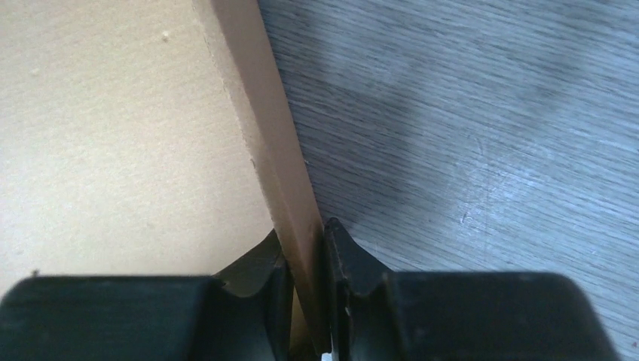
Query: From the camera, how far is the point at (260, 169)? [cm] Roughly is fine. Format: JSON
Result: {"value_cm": 9}
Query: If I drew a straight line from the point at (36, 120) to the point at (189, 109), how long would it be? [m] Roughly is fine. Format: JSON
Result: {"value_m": 0.09}
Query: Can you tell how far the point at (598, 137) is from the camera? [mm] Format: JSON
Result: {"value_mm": 113}
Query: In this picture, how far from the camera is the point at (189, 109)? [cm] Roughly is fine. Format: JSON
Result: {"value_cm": 14}
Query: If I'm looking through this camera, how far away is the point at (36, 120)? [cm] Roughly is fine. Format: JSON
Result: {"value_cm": 16}
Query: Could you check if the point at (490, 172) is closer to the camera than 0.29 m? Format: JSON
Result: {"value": true}
